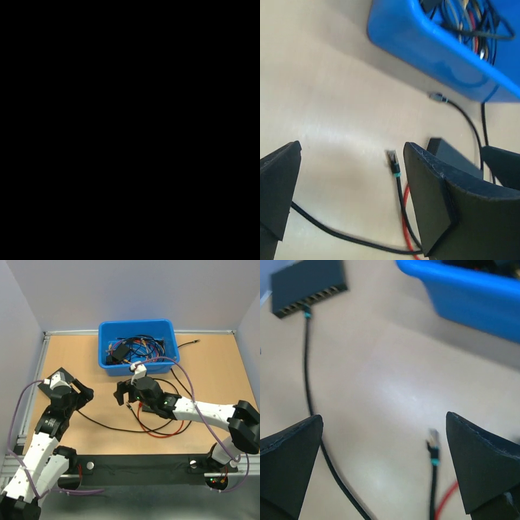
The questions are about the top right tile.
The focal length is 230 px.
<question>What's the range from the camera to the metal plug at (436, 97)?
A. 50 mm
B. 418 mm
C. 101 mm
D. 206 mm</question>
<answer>B. 418 mm</answer>
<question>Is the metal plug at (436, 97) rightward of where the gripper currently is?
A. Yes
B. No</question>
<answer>A. Yes</answer>
